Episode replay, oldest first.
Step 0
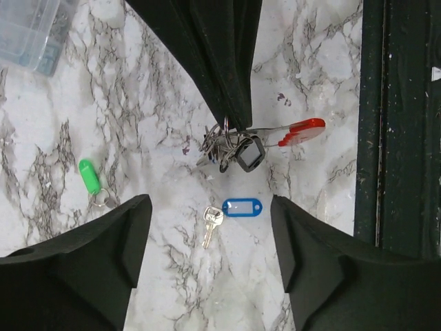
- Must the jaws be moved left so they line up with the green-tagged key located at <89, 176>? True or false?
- True
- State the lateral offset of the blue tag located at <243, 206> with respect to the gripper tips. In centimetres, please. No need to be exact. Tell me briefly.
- Close to 3 cm to the right.
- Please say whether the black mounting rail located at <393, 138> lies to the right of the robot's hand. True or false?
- True
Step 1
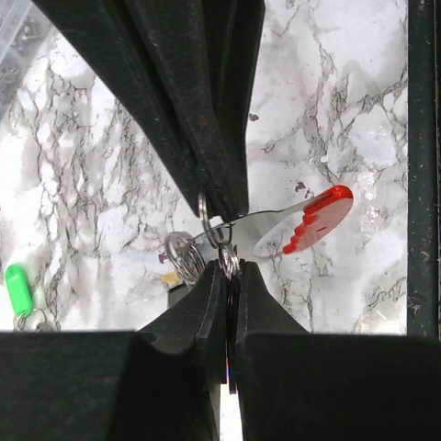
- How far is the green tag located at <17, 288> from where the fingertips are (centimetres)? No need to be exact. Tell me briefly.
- 26 cm in a straight line.
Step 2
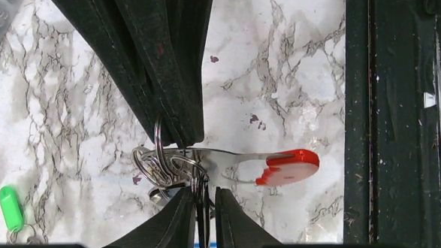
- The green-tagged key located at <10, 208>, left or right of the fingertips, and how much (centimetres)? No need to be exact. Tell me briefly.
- From here, 21 cm to the left.
